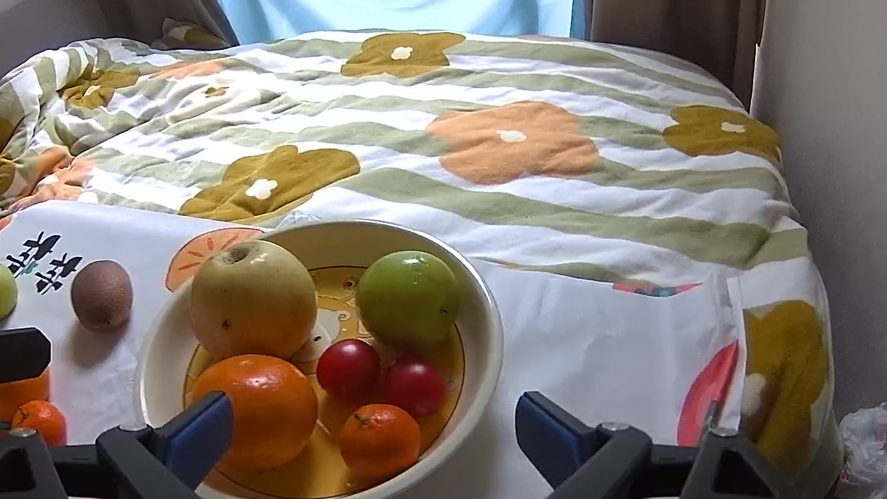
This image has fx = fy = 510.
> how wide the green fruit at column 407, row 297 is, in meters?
Looks like 0.055 meters.
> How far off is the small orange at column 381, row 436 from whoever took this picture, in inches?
That's 8.4 inches.
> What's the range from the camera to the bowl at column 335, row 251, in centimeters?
Around 33.5 centimeters.
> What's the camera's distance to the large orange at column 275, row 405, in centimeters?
Depth: 21.3 centimeters.
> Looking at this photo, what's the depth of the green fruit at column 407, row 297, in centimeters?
The camera is 25.5 centimeters from the green fruit at column 407, row 297.
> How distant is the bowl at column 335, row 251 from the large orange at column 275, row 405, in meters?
About 0.143 meters apart.
